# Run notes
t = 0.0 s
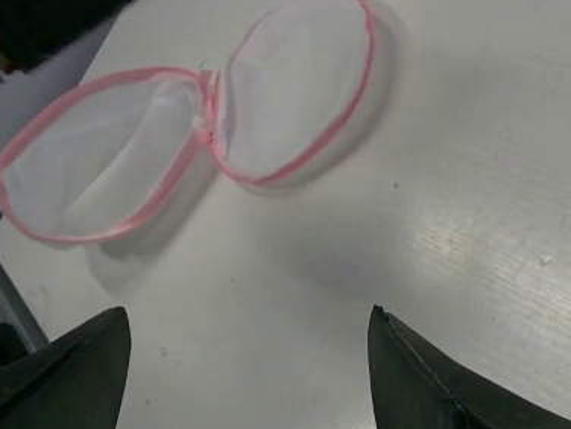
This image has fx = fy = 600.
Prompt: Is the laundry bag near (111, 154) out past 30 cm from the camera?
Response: yes

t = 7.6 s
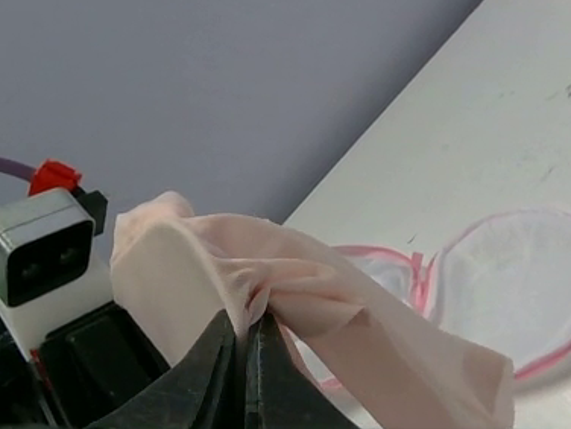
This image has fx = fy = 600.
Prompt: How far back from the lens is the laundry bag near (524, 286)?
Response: ~49.4 cm

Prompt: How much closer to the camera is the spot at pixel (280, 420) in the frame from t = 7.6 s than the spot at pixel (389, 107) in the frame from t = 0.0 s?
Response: 34.1 cm

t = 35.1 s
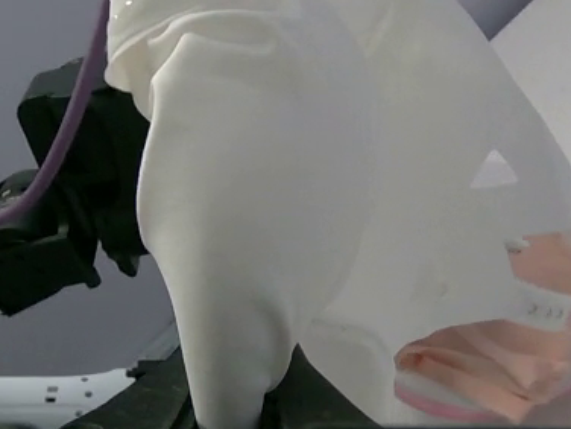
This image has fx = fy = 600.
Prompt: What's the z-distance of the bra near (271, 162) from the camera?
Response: ~10.6 cm

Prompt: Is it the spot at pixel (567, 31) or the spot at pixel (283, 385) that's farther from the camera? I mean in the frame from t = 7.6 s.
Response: the spot at pixel (567, 31)

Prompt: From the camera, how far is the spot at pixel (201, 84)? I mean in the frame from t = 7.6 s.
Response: ~75.6 cm

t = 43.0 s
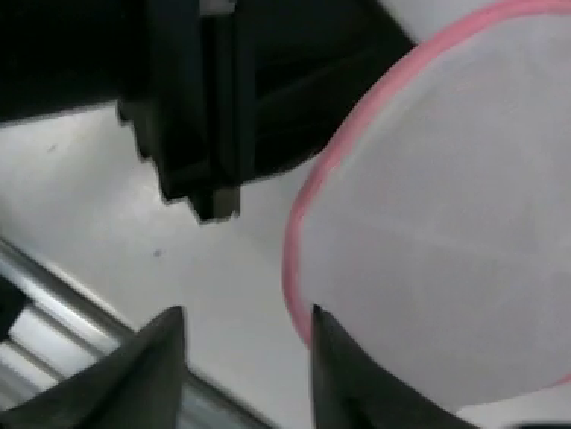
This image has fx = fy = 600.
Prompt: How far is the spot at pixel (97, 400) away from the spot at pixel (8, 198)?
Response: ~31.8 cm

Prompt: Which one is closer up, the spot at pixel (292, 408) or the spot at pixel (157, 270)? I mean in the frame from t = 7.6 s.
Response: the spot at pixel (292, 408)

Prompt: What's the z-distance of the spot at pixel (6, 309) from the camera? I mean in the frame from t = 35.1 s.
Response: ~36.7 cm

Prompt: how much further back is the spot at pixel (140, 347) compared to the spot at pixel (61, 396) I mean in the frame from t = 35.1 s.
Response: ~34.9 cm

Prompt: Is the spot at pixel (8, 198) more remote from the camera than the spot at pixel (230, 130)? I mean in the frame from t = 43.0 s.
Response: yes

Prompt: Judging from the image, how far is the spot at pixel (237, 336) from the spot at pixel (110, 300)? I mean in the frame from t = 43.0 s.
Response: ~8.5 cm

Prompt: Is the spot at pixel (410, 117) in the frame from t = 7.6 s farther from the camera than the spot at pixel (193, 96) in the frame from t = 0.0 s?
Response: yes

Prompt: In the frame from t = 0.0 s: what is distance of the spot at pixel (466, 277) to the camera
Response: ~33.7 cm

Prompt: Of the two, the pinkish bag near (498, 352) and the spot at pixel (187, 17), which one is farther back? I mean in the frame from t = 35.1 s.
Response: the pinkish bag near (498, 352)

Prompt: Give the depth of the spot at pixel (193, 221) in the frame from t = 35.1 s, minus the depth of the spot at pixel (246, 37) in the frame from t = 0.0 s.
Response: -42.7 cm

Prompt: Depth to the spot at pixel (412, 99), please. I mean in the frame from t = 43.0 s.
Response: ~19.2 cm

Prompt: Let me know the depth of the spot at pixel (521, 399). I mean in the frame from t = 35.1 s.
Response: ~40.7 cm

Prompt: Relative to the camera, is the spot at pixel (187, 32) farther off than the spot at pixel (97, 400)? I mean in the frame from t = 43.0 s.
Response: yes

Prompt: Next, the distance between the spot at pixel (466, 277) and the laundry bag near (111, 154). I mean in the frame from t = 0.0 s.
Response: ~32.0 cm

